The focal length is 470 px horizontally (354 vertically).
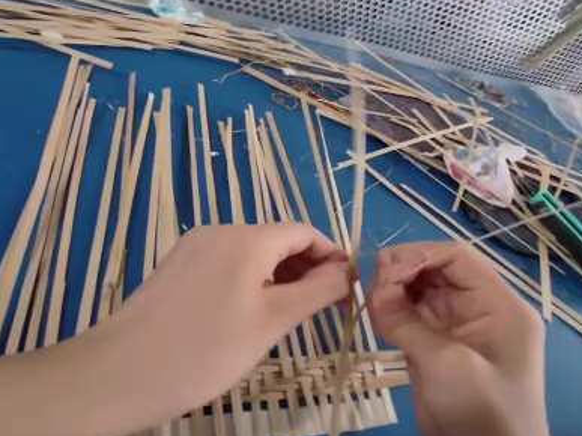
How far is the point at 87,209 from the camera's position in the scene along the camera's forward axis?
284 mm

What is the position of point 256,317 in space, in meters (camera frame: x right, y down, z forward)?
(-0.012, 0.043, 0.161)

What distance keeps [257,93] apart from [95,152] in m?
0.193

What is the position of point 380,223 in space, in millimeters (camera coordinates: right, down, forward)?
(72, 4, 389)

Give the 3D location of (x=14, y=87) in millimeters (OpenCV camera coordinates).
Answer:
(-200, -125, 323)

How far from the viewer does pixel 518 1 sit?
0.607 m

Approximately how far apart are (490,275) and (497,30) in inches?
24.61

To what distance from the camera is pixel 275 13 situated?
0.540m

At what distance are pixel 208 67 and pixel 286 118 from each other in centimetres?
10.6

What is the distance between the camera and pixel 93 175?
0.302 metres

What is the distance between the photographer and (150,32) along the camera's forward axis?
0.437 metres

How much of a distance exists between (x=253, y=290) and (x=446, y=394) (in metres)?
0.085

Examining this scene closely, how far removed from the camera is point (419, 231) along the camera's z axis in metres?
0.398

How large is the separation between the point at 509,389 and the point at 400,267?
6.6 cm

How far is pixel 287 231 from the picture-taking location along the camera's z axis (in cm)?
18.4

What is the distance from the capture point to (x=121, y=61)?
39.0 cm

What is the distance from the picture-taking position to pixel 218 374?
0.150m
